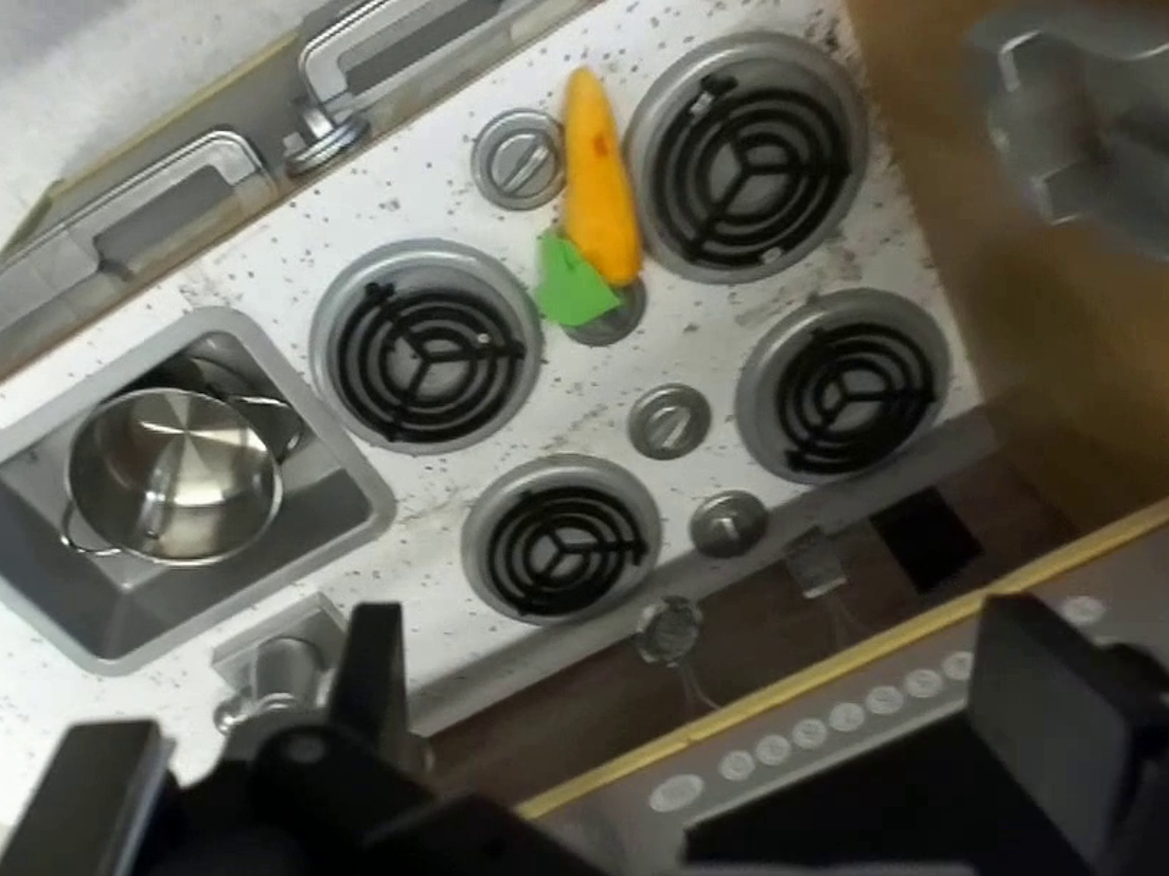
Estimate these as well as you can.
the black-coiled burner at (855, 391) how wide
92 mm.
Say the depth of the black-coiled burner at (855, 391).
628 mm.
